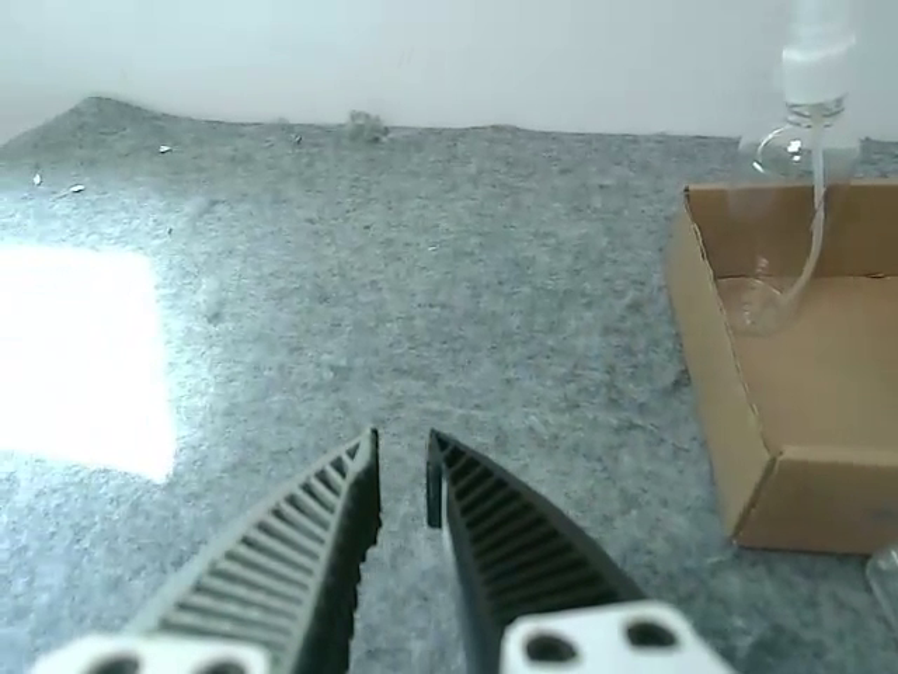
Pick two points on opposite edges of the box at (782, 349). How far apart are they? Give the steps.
Actual size ~ 13.9 cm
Opposite edges: (782, 186), (782, 549)
Size in the image = 549 - 186 = 363 px
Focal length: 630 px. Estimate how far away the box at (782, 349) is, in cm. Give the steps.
Depth = focal length * actual size / size in the image = 630 * 13.9 / 363 = 24.1 cm
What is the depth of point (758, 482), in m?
0.197
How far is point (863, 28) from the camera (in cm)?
37.3
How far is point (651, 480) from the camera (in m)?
0.244
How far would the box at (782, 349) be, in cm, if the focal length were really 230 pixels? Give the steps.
Depth = focal length * actual size / size in the image = 230 * 13.9 / 363 = 8.8 cm
